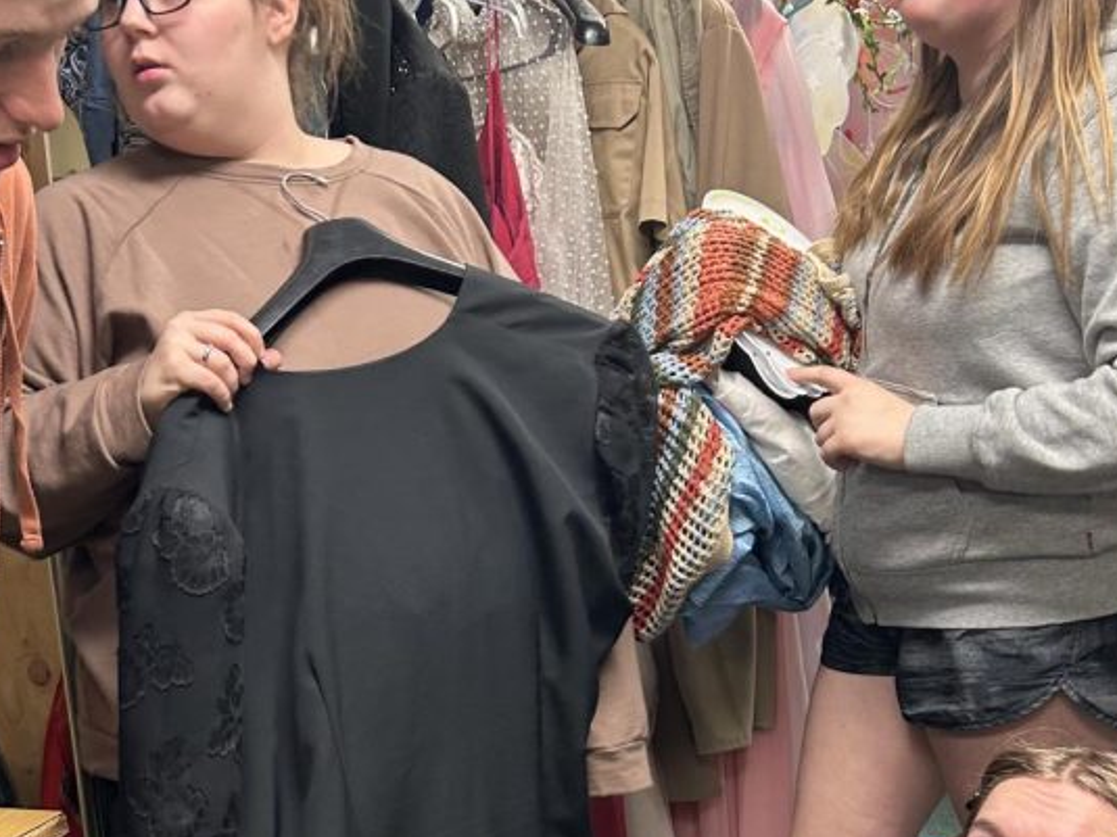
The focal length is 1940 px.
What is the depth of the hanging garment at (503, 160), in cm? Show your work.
Edges: (486, 56), (524, 283)
Actual size ≈ 29.8 cm
Size in the image = sqrt((524 - 486)^2 + (283 - 56)^2) = 230 px
Distance from the camera = focal length * actual size / size in the image = 1940 * 29.8 / 230 = 251.4 cm
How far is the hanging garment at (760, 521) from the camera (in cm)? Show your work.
Edges: (729, 406), (692, 644)
Actual size ≈ 26.1 cm
Size in the image = sqrt((729 - 692)^2 + (644 - 406)^2) = 241 px
Distance from the camera = focal length * actual size / size in the image = 1940 * 26.1 / 241 = 210.1 cm
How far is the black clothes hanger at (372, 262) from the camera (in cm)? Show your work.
Edges: (254, 318), (466, 265)
Actual size ≈ 19.7 cm
Size in the image = sqrt((466 - 254)^2 + (318 - 265)^2) = 219 px
Distance from the camera = focal length * actual size / size in the image = 1940 * 19.7 / 219 = 174.5 cm
